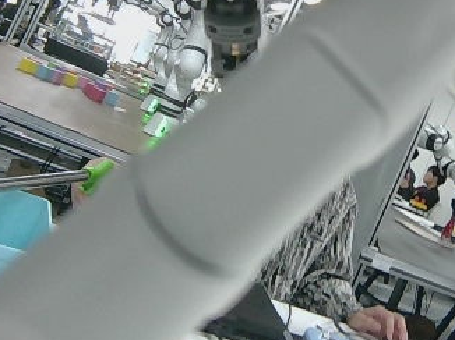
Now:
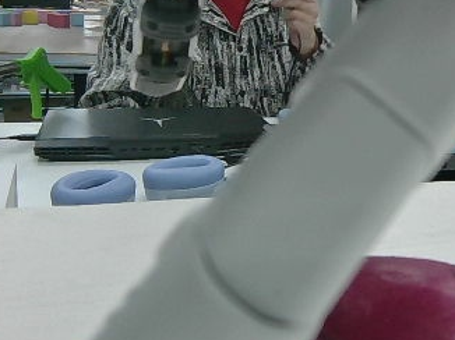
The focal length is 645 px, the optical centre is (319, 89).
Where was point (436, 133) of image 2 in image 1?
moved
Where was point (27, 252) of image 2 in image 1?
out of view
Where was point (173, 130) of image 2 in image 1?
hidden
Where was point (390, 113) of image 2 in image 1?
moved
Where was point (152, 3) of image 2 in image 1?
moved
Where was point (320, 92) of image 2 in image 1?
moved
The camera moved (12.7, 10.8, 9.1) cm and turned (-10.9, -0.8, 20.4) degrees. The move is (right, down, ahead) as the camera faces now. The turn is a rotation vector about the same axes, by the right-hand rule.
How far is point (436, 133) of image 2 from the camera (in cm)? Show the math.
Match in image 1: it moved, so can't triangulate
Depth by eye ≈ 6.7 cm
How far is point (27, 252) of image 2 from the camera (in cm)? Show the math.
Match in image 1: out of view, so can't triangulate
Depth by eye ≈ 42.6 cm
